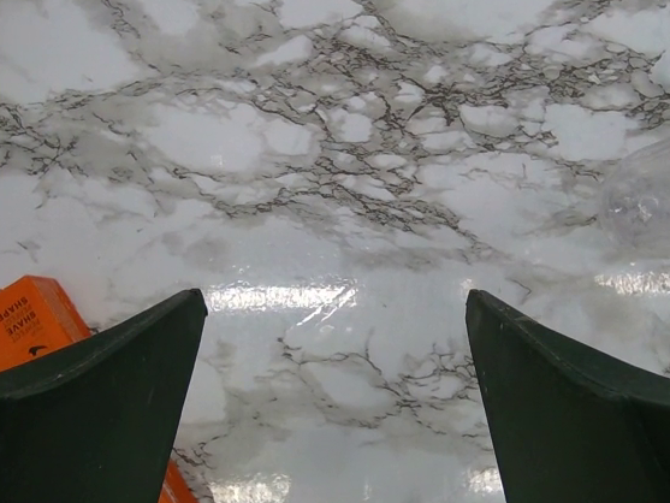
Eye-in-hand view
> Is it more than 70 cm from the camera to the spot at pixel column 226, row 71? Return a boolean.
false
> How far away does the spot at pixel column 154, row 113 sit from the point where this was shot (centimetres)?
31.7 cm or so.
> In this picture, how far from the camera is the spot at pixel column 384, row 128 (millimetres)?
The camera is 313 mm from the spot at pixel column 384, row 128.
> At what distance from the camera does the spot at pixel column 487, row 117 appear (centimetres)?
31.4 cm.
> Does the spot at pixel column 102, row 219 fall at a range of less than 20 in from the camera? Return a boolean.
true
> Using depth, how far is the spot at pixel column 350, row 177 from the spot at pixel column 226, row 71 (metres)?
0.114 m or so.
